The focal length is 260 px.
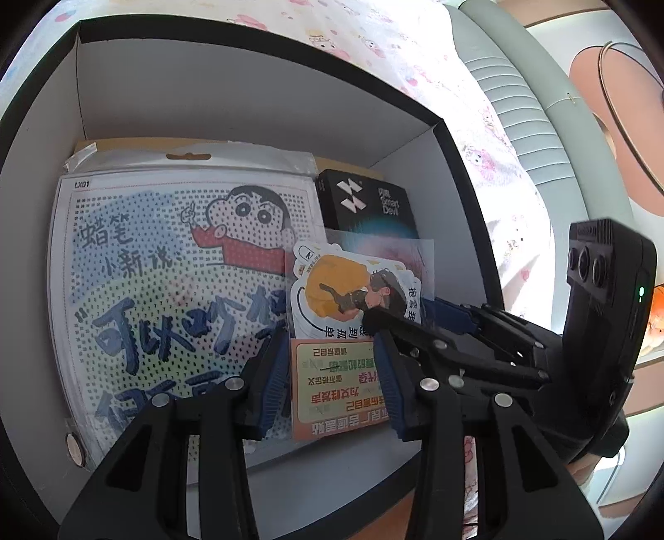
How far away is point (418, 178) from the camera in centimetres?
22.6

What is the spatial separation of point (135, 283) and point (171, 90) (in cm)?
11.4

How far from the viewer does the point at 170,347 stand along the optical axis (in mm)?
98

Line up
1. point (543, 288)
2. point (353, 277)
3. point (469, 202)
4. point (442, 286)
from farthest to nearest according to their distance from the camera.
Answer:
point (543, 288) > point (442, 286) > point (469, 202) > point (353, 277)

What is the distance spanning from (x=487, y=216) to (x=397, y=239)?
0.27 metres

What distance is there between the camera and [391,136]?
21.2 centimetres

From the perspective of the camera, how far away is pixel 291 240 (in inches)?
5.74

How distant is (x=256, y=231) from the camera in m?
0.13

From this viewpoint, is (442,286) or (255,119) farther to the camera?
(442,286)

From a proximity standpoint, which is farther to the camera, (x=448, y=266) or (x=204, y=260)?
(x=448, y=266)

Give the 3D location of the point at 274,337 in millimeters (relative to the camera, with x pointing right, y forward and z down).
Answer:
(-24, 103, 28)

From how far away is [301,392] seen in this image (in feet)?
0.38

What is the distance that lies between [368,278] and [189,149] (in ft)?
0.45

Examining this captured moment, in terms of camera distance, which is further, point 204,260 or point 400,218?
point 400,218

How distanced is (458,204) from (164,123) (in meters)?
0.24

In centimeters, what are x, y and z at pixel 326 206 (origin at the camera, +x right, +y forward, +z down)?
(-0.3, 17.1, -4.4)

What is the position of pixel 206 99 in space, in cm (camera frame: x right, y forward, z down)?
(-7.8, 12.0, -10.8)

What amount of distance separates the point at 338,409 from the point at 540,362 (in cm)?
11.9

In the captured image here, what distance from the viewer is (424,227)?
0.749 ft

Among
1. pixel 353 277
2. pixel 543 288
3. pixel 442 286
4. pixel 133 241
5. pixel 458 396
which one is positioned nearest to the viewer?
pixel 458 396

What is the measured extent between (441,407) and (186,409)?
77mm

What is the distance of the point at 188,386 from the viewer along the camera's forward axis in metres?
0.10

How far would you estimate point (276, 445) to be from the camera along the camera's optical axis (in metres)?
0.12
